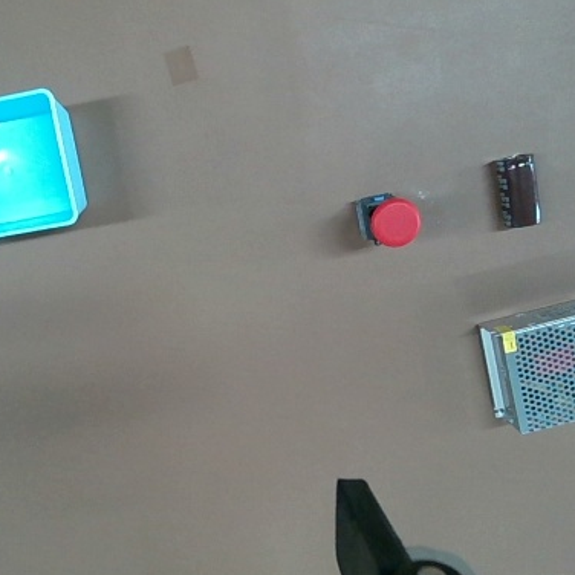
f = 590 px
Measured against the claw, the red button at pixel 396,219 lies right.
The forward distance from the fingertips along the tool axis to the red button at pixel 396,219 is 0.31 meters.
